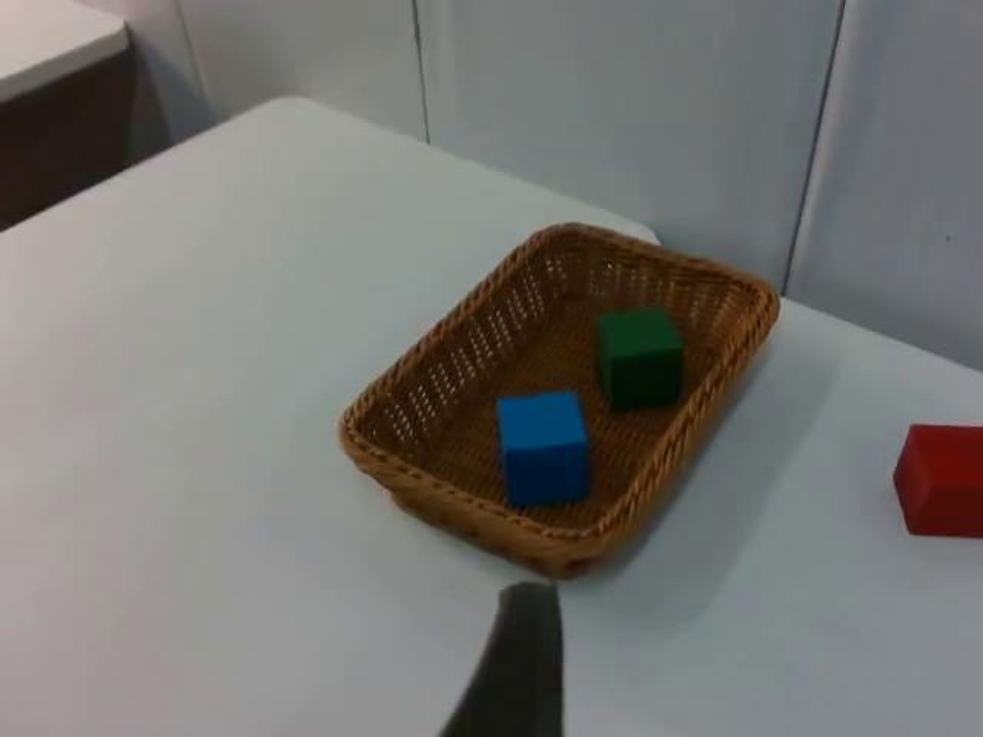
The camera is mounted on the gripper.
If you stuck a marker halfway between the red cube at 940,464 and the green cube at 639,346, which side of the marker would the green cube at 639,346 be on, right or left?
left
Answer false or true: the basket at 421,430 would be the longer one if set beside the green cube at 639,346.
true
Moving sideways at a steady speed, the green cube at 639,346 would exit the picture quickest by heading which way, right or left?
right
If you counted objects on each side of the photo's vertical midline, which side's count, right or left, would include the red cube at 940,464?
right
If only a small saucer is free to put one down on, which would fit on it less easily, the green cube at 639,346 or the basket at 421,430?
the basket
